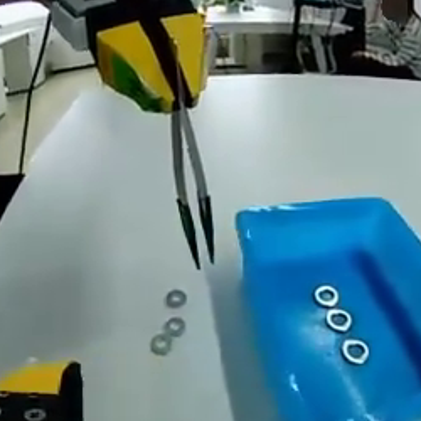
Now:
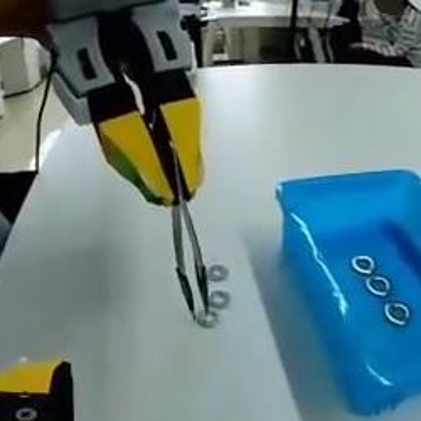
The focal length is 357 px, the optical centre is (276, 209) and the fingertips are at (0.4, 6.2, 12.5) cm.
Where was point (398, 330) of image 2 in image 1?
[354, 370]
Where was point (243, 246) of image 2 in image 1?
[203, 272]
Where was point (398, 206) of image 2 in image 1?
[369, 235]
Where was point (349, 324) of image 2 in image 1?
[299, 362]
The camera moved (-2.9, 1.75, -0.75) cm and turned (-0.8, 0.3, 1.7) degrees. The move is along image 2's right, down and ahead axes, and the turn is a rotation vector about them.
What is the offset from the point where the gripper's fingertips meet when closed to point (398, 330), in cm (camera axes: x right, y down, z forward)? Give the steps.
Match in image 1: (354, 370)
Lens distortion: too large to triangulate
Depth by eye ≈ 21.5 cm
Right of the camera ≈ 8.0 cm
Down from the camera ≈ 7.9 cm
From the fingertips = (right, down, depth) - fingertips = (8.0, 7.9, 21.5) - (0.4, 6.2, 12.5) = (7.6, 1.7, 9.0) cm
Between the fingers? no
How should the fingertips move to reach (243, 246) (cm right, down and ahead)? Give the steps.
Match in image 1: (203, 272)
Lens distortion: small
With the camera's turn undone = (203, 272) rotated by (0.8, -0.3, -1.7) degrees = (203, 269)
Disparity in x = 203 - 243 = -40 px
Pixels from centre = 203 - 276 = -73 px
Depth = (focal length × move right - pixels from centre × move ahead) / disparity = (357 × (-2.9) - (-73) × (-0.75)) / (-40) = (-1035.3 - 54.75) / (-40) = -1090.05 / (-40) = 27.3 cm
Right of the camera = (x - centre x) × depth / focal length = (243 - 276) × 27.3 / 357 = -2.5 cm
Down from the camera = (y - centre y) × depth / focal length = (246 - 209) × 27.3 / 357 = 2.8 cm
From the fingertips = (right, down, depth) - fingertips = (-2.5, 2.8, 27.3) - (0.4, 6.2, 12.5) = (-2.9, -3.4, 14.8) cm
Between the fingers? no
